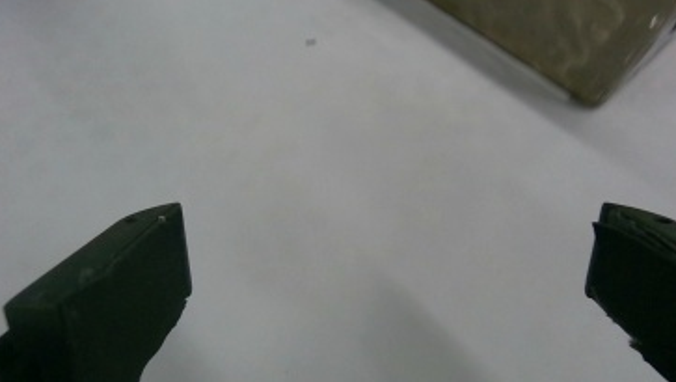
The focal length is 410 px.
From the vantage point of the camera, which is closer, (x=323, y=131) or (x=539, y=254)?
(x=539, y=254)

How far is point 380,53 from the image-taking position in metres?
0.221

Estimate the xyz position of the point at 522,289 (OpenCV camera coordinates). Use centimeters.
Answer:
(7.2, 3.9, 15.5)

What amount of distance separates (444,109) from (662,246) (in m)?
0.143

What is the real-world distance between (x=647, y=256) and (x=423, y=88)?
0.503 ft

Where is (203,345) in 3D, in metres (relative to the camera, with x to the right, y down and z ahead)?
(-0.049, 0.056, 0.148)

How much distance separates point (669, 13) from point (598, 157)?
0.063 metres

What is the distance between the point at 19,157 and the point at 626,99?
298 mm

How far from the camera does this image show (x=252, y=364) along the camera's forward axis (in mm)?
145

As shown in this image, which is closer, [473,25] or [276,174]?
[276,174]

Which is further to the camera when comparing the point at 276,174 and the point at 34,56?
the point at 34,56

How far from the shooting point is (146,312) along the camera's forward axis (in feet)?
0.234

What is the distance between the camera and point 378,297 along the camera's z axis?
155 millimetres

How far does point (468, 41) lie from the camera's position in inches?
8.81

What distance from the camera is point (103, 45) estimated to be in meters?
0.231

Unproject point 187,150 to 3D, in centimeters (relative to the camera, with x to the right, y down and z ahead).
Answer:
(-7.0, -1.9, 19.2)

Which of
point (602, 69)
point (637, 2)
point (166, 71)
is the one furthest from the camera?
point (166, 71)

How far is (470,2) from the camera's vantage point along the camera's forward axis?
218 millimetres

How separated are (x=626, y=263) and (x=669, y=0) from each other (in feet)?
0.463

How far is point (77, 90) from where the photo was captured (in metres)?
0.213

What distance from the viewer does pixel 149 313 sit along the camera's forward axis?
0.238 ft

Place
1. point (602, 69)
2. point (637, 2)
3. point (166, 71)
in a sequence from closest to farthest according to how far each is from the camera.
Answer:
point (637, 2) < point (602, 69) < point (166, 71)

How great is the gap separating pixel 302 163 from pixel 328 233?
0.037 m
